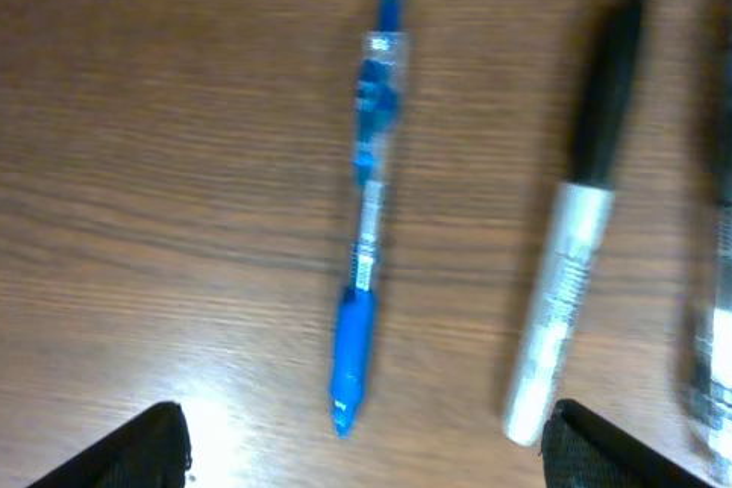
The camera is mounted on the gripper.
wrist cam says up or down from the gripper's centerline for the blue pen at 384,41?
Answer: Up.
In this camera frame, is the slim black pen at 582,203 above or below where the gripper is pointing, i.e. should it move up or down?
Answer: Up.
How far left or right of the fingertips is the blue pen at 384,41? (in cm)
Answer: Right: 0.4 cm.
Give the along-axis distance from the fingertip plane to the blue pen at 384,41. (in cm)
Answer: 7.8 cm.
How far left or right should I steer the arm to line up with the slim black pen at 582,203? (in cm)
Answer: Right: 5.8 cm.
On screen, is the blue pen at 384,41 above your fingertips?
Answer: Yes.
